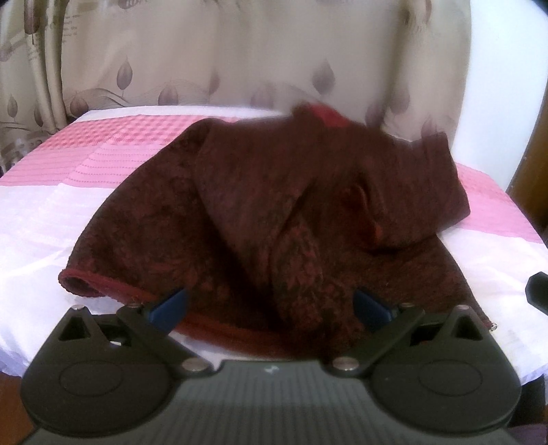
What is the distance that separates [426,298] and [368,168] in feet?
0.49

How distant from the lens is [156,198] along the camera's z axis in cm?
23.6

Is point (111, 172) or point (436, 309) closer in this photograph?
point (436, 309)

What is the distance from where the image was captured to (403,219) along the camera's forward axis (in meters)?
0.24

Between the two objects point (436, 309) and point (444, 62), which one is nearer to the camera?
point (436, 309)

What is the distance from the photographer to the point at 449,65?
0.41 meters

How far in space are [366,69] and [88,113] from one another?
0.74 m

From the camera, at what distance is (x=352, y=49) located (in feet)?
1.46

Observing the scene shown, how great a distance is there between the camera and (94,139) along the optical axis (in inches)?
15.18

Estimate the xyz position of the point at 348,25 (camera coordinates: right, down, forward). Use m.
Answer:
(0.176, -0.448, 0.403)

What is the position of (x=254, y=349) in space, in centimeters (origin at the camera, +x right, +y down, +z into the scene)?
(-1.0, 8.6, 16.1)

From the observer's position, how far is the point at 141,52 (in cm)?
44.2

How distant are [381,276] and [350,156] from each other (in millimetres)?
141

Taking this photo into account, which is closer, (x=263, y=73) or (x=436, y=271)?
(x=436, y=271)

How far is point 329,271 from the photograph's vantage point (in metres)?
0.21

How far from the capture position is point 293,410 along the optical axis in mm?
43

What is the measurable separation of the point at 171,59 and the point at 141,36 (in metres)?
0.11
